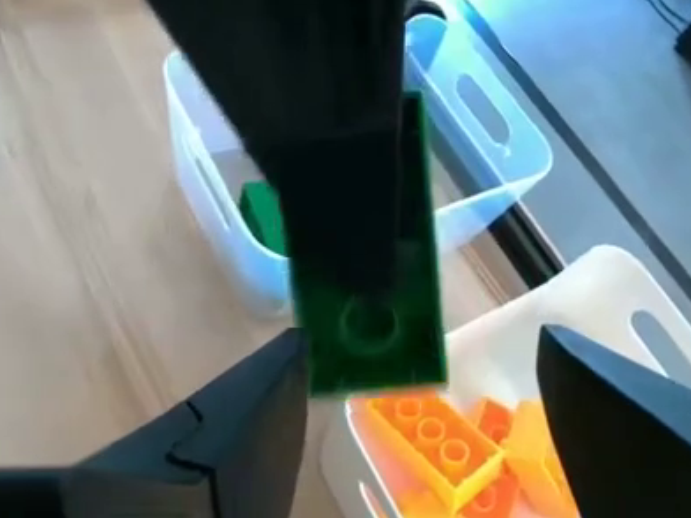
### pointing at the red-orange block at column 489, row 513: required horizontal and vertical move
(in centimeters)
Right by 4.3 cm, down by 15.8 cm

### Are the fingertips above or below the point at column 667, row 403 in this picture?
Above

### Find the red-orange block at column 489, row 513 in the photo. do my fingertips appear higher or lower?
Higher

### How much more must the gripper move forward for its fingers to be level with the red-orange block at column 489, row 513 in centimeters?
11.6 cm

